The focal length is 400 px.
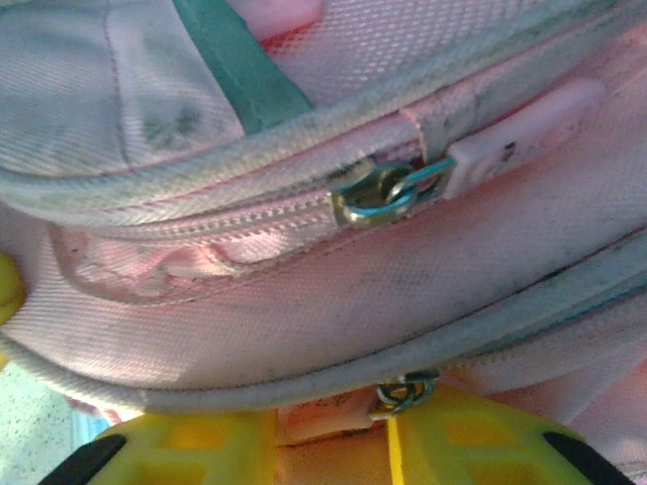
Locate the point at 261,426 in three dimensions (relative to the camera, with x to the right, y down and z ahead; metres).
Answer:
(-0.011, 0.031, 0.068)

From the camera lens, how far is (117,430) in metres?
0.07

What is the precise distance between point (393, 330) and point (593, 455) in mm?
33

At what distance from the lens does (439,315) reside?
0.07 m

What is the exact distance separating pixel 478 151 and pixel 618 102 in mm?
28

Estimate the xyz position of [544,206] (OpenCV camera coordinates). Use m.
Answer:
(0.038, -0.007, 0.068)

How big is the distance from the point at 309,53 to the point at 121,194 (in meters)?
0.04

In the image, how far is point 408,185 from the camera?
6.1 cm

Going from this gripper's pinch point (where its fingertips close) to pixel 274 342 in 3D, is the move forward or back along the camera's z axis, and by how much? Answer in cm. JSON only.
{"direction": "back", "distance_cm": 2.5}

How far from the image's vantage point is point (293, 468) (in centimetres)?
8.8

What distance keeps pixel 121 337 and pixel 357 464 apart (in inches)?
2.25

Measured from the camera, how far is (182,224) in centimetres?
6.4

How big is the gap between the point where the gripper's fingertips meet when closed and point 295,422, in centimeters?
1.8

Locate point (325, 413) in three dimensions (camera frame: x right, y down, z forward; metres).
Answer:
(0.000, 0.032, 0.076)

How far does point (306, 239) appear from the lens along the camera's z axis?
0.07 meters

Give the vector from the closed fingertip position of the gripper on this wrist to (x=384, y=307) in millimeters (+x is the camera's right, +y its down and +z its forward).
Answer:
(9, -24, -25)

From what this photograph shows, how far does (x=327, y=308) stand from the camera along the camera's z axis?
2.70 inches

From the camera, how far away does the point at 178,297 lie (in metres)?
0.07

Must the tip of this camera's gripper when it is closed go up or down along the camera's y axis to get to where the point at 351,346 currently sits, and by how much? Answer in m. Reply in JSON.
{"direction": "up", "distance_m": 0.018}

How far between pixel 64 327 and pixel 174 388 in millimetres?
25

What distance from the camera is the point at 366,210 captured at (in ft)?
0.20

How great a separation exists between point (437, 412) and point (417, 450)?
1.0 centimetres
